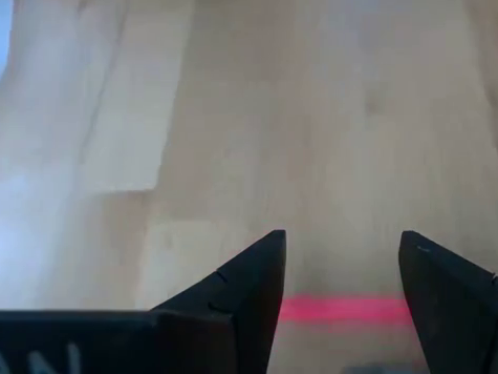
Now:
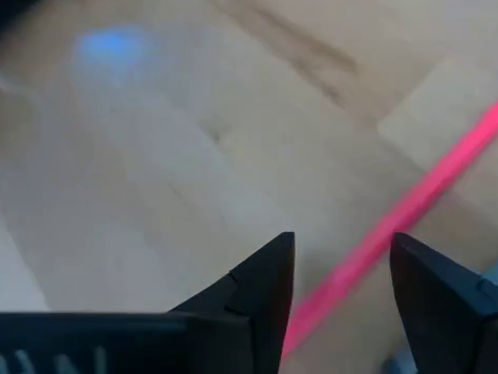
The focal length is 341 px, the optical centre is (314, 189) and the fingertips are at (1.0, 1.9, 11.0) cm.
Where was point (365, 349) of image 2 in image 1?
out of view
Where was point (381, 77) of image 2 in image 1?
out of view
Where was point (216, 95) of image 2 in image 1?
[397, 74]
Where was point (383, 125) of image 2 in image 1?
out of view
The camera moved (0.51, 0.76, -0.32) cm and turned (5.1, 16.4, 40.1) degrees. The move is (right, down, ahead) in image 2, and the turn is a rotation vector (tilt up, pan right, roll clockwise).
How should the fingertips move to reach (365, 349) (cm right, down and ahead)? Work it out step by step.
Match in image 1: out of view, so can't triangulate
Depth by eye ≈ 10.6 cm
Right of the camera = (x - centre x) · depth / focal length = (365 - 314) · 10.6 / 341 = 1.6 cm
Down from the camera = (y - centre y) · depth / focal length = (349 - 189) · 10.6 / 341 = 5.0 cm
Offset = (right, down, depth) - fingertips = (1.6, 5.0, 10.6) - (1.0, 1.9, 11.0) = (0.6, 3.1, -0.4) cm
Is that point where the fingertips would close? no
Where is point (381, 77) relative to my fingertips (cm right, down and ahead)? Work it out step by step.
Match in image 1: out of view, so can't triangulate
Depth by eye ≈ 13.5 cm
Right of the camera = (x - centre x) · depth / focal length = (381 - 314) · 13.5 / 341 = 2.7 cm
Down from the camera = (y - centre y) · depth / focal length = (77 - 189) · 13.5 / 341 = -4.4 cm
Offset = (right, down, depth) - fingertips = (2.7, -4.4, 13.5) - (1.0, 1.9, 11.0) = (1.7, -6.3, 2.5) cm
Is that point where the fingertips would close? no
